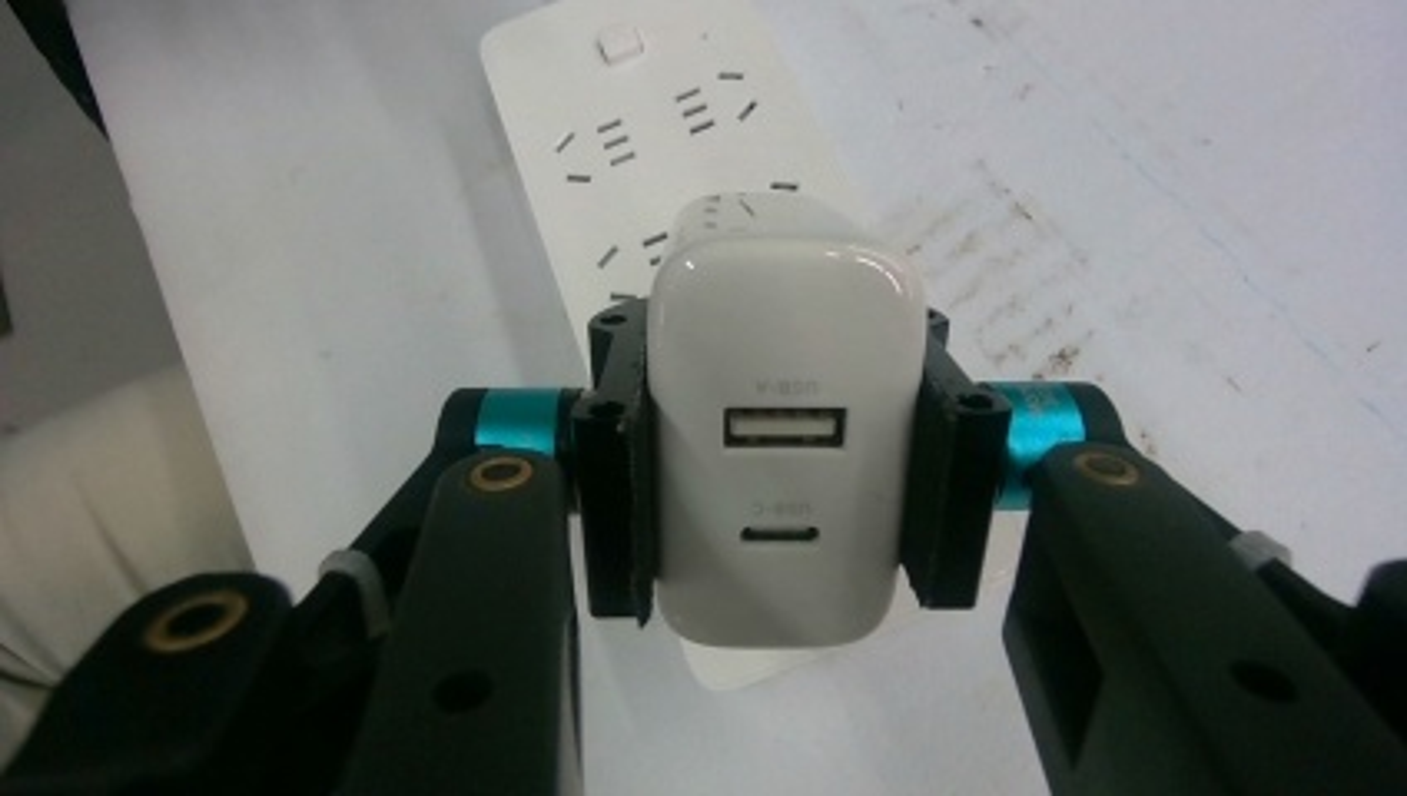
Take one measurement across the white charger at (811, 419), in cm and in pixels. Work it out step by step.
True size ≈ 3.3 cm
Edges: (658, 419), (910, 419)
Size in pixels = 910 − 658 = 252 px
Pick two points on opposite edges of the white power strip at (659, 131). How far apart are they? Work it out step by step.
True size ≈ 8.6 cm
Edges: (528, 198), (785, 68)
Size in pixels = √((785 − 528)² + (198 − 68)²) = 288 px
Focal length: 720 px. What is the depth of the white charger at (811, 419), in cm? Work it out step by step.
Depth = focal length × true size / size in pixels = 720 × 3.3 / 252 = 9.4 cm
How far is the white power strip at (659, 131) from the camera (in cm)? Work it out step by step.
Depth = focal length × true size / size in pixels = 720 × 8.6 / 288 = 21.5 cm
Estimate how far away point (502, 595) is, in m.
0.059
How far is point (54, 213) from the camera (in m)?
1.226
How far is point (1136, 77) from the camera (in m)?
0.234
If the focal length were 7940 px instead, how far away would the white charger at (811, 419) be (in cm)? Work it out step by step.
Depth = focal length × true size / size in pixels = 7940 × 3.3 / 252 = 104.0 cm
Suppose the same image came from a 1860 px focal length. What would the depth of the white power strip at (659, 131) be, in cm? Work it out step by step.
Depth = focal length × true size / size in pixels = 1860 × 8.6 / 288 = 55.5 cm
